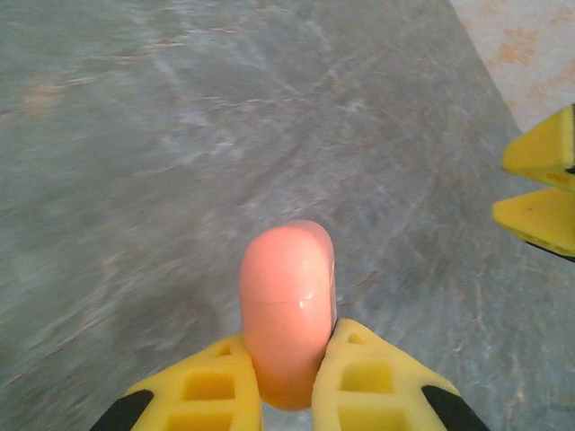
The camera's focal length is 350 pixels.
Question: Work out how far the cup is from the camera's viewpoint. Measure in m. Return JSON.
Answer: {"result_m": null}

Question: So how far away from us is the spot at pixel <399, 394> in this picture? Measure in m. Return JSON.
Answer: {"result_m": 0.059}

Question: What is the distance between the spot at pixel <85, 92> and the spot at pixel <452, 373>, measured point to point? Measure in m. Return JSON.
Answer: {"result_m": 0.264}

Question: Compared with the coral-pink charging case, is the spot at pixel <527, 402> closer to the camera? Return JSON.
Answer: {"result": false}

